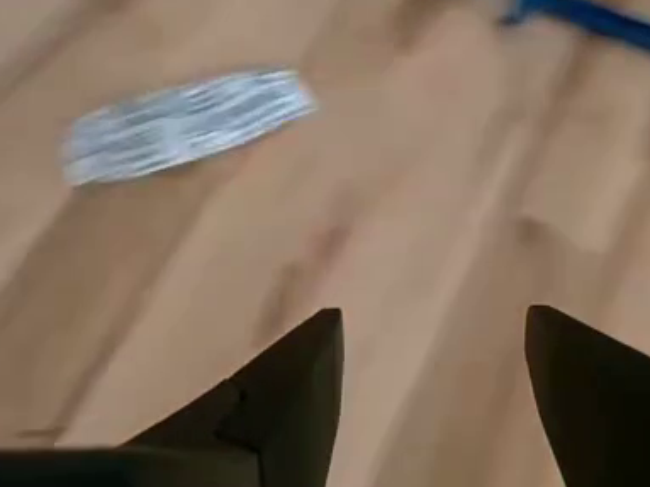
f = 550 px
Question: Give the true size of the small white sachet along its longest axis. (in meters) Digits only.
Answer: 0.088

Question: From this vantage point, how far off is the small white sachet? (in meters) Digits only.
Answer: 0.191

